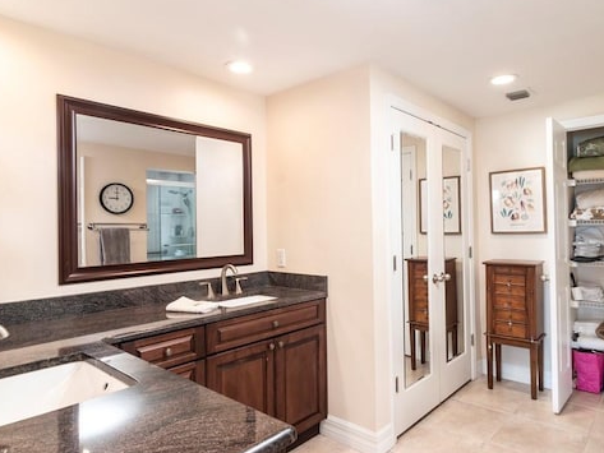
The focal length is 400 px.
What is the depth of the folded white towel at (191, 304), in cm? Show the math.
Opposite edges: (167, 304), (218, 307)
True size ≈ 27.5 cm
Size in the image = √((218 - 167)² + (307 - 304)²) = 51 px
Depth = focal length · true size / size in the image = 400 · 27.5 / 51 = 215.7 cm
